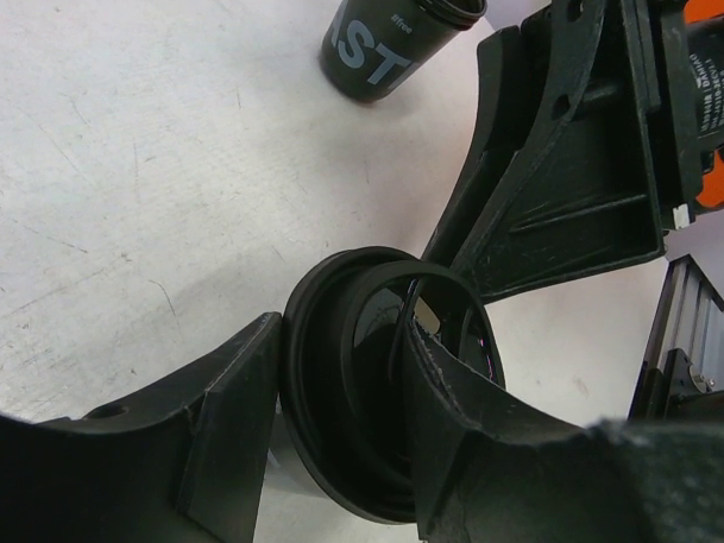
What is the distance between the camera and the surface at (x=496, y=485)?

roughly 5.0 centimetres

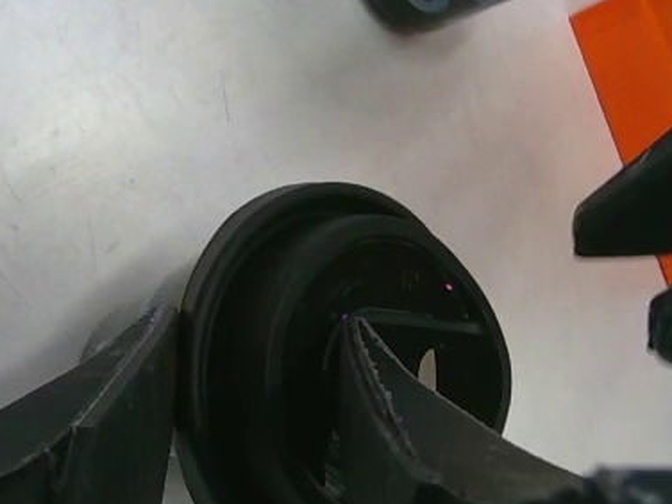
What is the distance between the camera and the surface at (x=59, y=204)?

roughly 21.3 centimetres

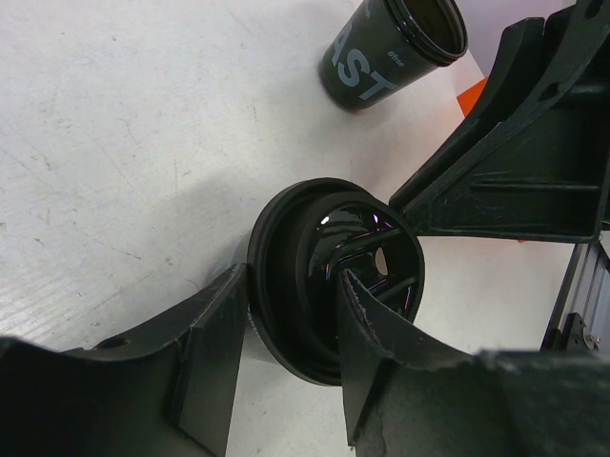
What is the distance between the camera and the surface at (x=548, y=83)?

roughly 15.0 centimetres

